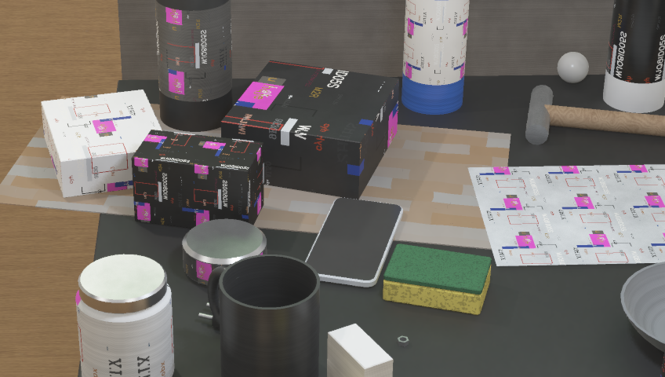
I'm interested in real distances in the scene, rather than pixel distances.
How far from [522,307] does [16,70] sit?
8.077ft

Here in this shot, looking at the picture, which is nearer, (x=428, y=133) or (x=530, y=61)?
(x=428, y=133)

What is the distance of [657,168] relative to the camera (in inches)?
68.45

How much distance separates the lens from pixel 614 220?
5.364ft

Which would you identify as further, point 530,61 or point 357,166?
point 530,61

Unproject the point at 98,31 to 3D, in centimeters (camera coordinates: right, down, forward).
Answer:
(-60.8, -40.7, 392.8)

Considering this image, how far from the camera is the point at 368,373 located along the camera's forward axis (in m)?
1.285

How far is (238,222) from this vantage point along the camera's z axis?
5.090ft

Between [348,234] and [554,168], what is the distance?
290 mm

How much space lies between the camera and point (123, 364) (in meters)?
1.324

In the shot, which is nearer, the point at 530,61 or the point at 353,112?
the point at 353,112

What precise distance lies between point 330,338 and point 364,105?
0.445m

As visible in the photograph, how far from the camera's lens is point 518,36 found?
2.139 m

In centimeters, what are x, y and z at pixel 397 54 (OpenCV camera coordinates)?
(9.2, -18.9, 214.1)

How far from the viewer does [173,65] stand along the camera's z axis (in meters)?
1.761

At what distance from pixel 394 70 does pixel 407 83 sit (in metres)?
0.303

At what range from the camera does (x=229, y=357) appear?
1345 millimetres
